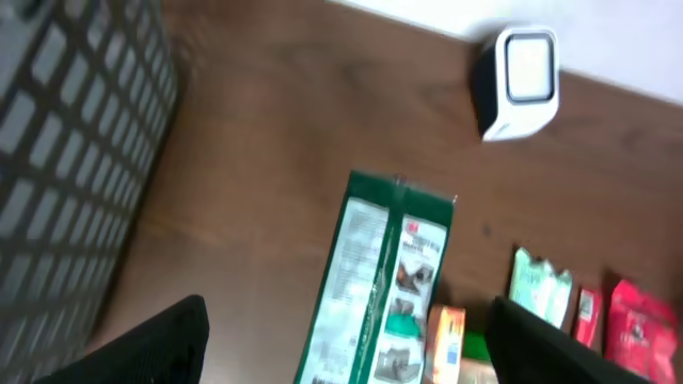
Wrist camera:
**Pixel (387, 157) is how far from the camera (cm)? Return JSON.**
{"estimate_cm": 44.2}

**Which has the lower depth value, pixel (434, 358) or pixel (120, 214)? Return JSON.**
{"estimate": "pixel (120, 214)"}

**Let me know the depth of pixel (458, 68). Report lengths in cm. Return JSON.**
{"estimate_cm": 49.4}

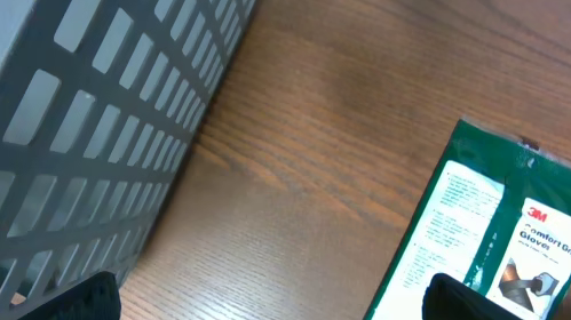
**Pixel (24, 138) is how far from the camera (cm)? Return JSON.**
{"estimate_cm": 11.9}

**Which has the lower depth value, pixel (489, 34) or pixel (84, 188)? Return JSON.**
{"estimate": "pixel (84, 188)"}

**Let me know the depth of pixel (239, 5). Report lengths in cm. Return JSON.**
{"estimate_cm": 28.4}

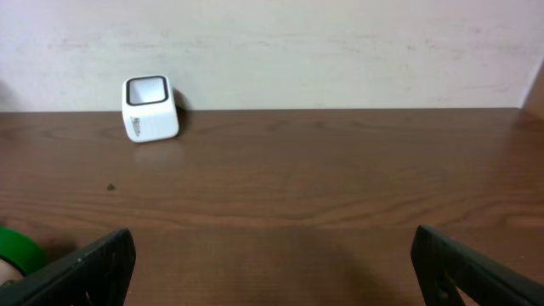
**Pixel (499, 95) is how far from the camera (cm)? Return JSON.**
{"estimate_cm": 59.6}

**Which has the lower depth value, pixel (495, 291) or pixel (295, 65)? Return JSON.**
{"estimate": "pixel (495, 291)"}

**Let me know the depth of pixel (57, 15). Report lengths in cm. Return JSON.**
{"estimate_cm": 52.5}

